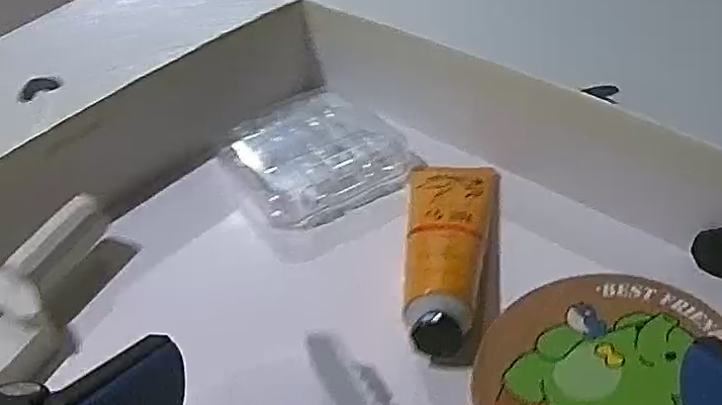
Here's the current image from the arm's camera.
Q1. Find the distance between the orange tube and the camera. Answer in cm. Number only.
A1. 27.0

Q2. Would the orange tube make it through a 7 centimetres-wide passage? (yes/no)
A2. Yes.

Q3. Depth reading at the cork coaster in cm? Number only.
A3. 23.0

